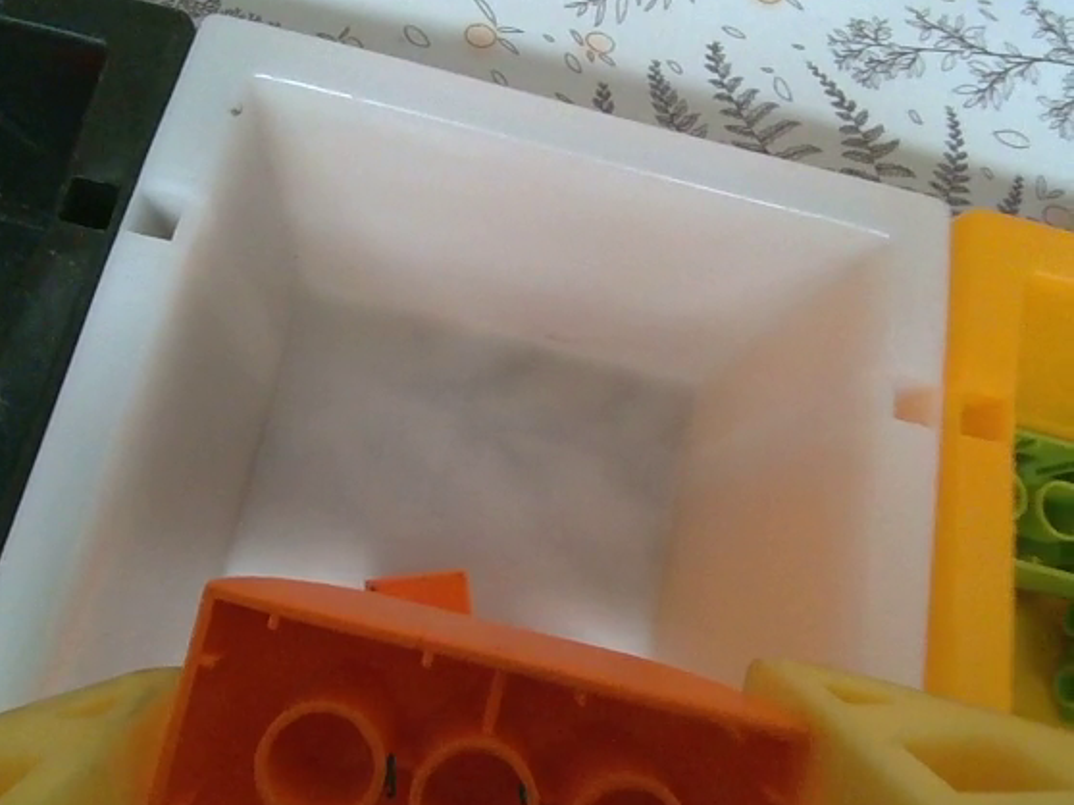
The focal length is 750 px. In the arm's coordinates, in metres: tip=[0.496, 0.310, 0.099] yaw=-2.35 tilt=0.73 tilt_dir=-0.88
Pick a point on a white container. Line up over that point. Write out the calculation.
White container: at (536, 126)
Where the gripper would land: (473, 699)
Error right in the picture ≈ 0.012 m
Error up in the picture ≈ 0.082 m
Picture right, in the arm's axes = (cos(yaw), sin(yaw)) = (cos(-2.35), sin(-2.35)) = (-0.703, -0.711)
Picture up, in the arm's axes = (-sin(yaw), cos(yaw)) = (0.711, -0.703)
Move = error right × picture right + error up × picture up = 0.012 × (-0.703, -0.711) + 0.082 × (0.711, -0.703) = (0.050, -0.066) m
Target = tip + move = (0.496, 0.310) + (0.050, -0.066) = (0.546, 0.244) m
Length of the move = √(0.050² + (-0.066)²) = 0.083 m
Lined up before the move (within 0.02 m)? 0.083 ≥ 0.02, so no
